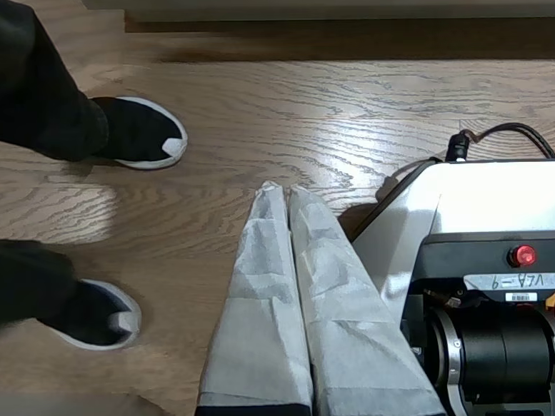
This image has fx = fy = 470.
Which is further into the scene, the red button near [522, 256] or the wooden floor near [285, 106]?
The wooden floor

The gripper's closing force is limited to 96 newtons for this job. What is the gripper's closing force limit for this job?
The closing force limit is 96 newtons.

What is the true 3D distance from the red button near [522, 256] to the point at [263, 23] in mm?
589 mm

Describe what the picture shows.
Two fabric-covered gripper fingers point over a wood-grain floor, with a person's feet on the left and a machine on the right.

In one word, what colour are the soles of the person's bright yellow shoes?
White, as the shoes are black rather than yellow.

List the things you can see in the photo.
In view are a person's legs and shoes, a wood-grain floor, two pale fabric-covered gripper fingers, and a machine with a button and cables.

